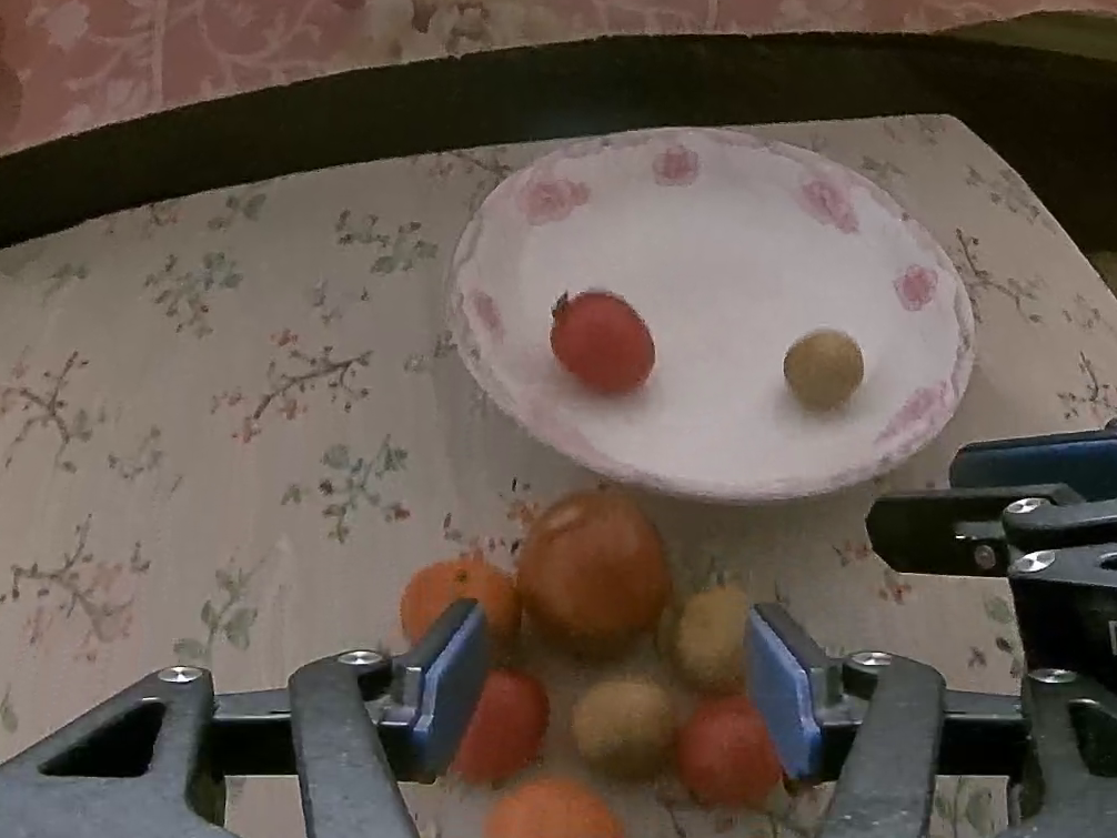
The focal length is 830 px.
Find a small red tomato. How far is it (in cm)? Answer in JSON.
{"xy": [602, 343], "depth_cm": 26.7}
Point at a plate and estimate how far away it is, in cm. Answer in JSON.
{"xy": [737, 242], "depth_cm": 33.0}
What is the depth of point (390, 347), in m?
0.297
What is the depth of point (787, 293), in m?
0.316
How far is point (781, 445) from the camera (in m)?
0.271
